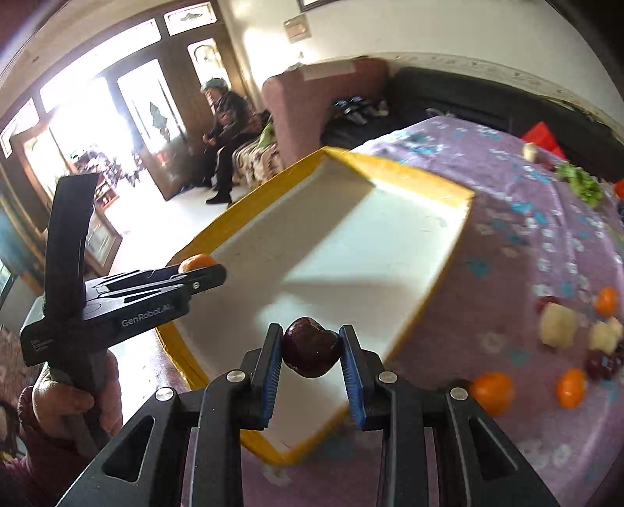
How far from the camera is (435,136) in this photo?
1.346 ft

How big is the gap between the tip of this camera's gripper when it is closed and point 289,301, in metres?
0.094

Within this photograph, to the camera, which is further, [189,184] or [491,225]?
[189,184]

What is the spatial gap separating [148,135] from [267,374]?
3106mm

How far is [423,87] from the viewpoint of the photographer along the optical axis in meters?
1.034

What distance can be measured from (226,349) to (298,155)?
4.287ft

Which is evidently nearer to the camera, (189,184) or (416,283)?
(416,283)

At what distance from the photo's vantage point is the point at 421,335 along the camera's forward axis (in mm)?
176

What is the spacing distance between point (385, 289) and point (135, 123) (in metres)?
3.056

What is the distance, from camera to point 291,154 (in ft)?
4.282

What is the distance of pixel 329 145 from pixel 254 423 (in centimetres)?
142.8

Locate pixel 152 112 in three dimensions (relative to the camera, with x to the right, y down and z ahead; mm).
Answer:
(-1800, -1804, 1876)

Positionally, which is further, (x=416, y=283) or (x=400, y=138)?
(x=400, y=138)

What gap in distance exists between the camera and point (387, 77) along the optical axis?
1.267 meters

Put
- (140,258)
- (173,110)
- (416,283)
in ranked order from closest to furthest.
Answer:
(416,283), (140,258), (173,110)

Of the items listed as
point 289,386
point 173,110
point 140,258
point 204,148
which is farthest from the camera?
point 204,148

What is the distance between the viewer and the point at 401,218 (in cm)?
26.0

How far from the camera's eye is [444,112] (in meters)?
1.001

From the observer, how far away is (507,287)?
0.578 feet

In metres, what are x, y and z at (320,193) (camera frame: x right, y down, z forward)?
(0.017, -0.104, 0.317)

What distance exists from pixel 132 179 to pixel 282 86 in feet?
13.651

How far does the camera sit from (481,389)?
4.40 inches

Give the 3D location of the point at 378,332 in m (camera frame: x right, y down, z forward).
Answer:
(0.057, 0.051, 0.184)

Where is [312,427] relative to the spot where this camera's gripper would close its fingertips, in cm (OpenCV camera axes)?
(0.2, 7.8, 1.8)

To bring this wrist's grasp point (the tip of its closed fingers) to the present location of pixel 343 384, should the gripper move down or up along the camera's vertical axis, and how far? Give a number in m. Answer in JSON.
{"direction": "down", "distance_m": 0.050}

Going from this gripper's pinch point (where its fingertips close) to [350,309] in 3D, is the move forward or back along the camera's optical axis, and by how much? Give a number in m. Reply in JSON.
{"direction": "forward", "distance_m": 0.074}

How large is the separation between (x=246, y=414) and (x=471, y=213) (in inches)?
12.45
